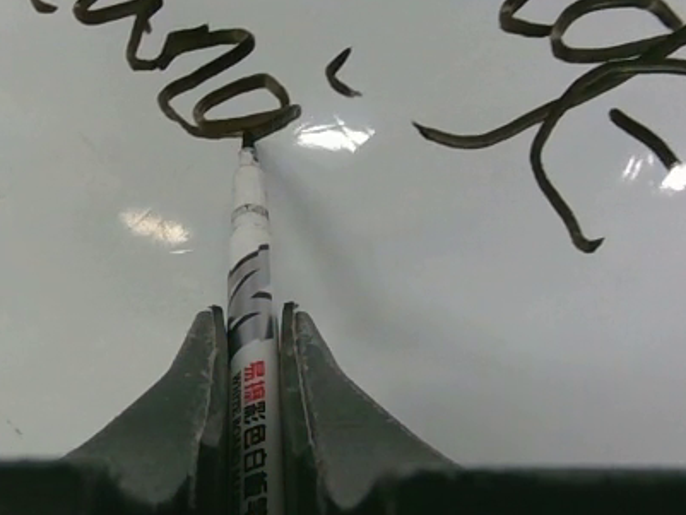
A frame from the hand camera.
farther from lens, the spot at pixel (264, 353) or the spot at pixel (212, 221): the spot at pixel (212, 221)
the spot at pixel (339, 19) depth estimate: 6.8 inches
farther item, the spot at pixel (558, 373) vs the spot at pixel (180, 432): the spot at pixel (558, 373)
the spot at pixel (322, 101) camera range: 7.1 inches
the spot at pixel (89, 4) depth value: 7.2 inches
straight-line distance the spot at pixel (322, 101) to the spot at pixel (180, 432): 4.5 inches
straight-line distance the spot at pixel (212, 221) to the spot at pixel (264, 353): 3.5 inches
